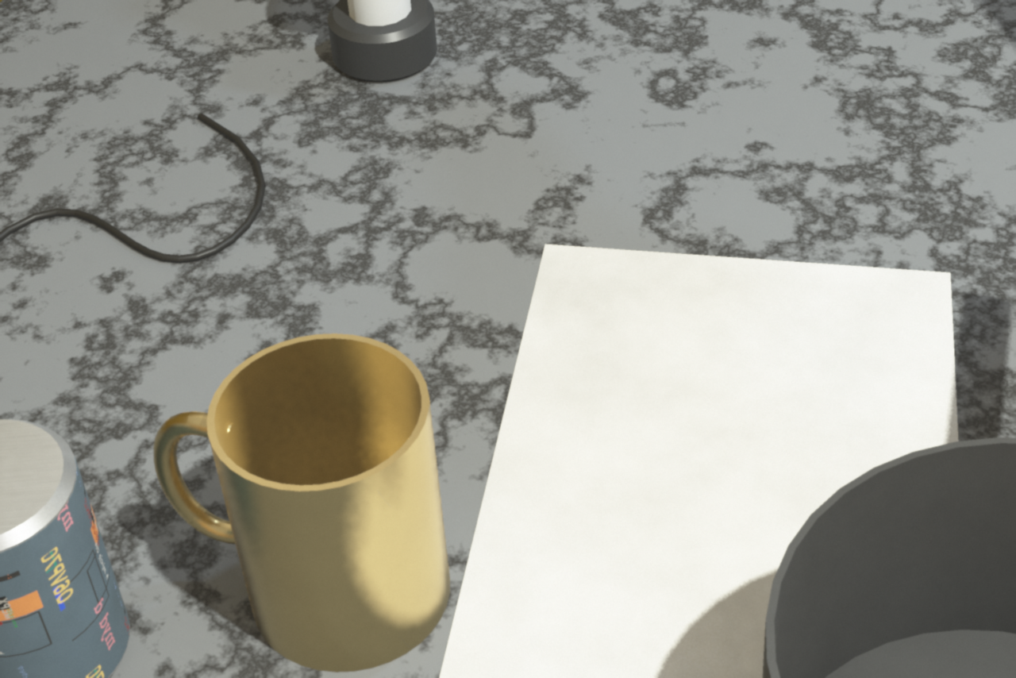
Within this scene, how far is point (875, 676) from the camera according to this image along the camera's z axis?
0.661 m

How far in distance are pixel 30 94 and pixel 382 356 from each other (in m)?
0.475

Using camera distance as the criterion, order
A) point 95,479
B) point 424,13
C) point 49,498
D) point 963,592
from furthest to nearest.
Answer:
1. point 424,13
2. point 95,479
3. point 963,592
4. point 49,498

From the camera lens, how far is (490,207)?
0.916 metres

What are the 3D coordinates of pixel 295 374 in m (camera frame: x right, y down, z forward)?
(-0.090, 0.015, 0.678)

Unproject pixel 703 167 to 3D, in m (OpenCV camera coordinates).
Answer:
(0.115, -0.100, 0.935)

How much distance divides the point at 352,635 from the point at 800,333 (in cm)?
29.7

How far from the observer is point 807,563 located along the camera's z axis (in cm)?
59.0

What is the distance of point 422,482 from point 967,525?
8.55 inches

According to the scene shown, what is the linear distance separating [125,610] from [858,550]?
0.314 metres

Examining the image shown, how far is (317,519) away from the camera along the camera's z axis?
0.615 meters

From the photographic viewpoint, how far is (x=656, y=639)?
2.249ft

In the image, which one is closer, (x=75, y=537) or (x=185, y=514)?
(x=75, y=537)

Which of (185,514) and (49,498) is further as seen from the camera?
(185,514)

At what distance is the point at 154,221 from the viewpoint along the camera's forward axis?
3.025ft

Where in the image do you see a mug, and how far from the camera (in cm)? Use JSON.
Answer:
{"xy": [333, 541], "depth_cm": 62.5}

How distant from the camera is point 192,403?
808mm

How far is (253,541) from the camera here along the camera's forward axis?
640 mm
